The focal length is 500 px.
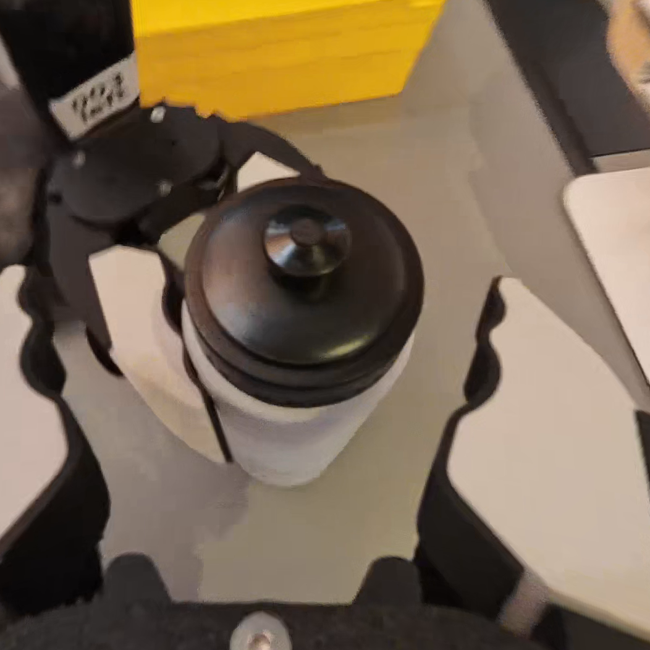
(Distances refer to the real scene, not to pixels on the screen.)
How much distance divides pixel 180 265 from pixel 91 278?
0.531 ft

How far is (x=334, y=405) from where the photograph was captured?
0.457 ft

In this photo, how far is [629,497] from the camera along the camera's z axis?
0.075m

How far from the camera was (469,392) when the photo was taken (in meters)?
0.114

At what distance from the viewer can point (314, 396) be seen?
0.433ft

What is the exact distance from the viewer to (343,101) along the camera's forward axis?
16.66 inches

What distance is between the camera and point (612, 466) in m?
0.079

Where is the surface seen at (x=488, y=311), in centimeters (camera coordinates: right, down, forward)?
(3.6, -0.3, 11.8)

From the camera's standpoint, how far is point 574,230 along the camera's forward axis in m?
0.404

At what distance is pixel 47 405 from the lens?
0.076 m

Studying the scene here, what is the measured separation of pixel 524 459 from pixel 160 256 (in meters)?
0.148

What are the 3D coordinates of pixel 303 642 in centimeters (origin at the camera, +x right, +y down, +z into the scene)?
(-0.3, 3.1, 5.1)

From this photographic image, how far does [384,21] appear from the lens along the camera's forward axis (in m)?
0.350

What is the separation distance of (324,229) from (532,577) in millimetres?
81

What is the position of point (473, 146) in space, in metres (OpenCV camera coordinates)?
(0.120, -0.150, 0.426)
